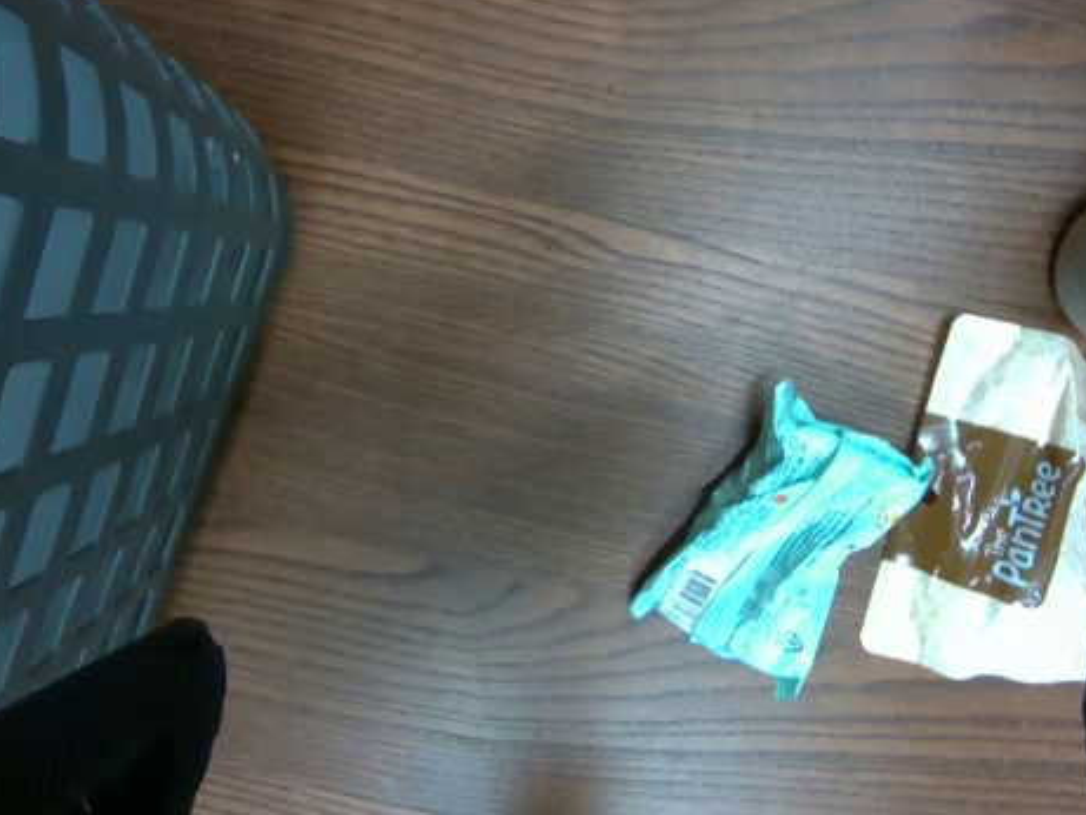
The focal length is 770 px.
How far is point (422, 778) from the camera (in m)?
0.356
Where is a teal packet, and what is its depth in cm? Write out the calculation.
Position in the image: (823, 486)
Opposite edges: (713, 651), (852, 430)
Apparent size = sqrt((852 - 713)**2 + (651 - 430)**2) = 261 px
Physical size ~ 11.2 cm
Depth = focal length * physical size / apparent size = 770 * 11.2 / 261 = 33.0 cm
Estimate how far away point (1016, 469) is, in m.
0.328
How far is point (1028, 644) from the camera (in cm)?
33.8
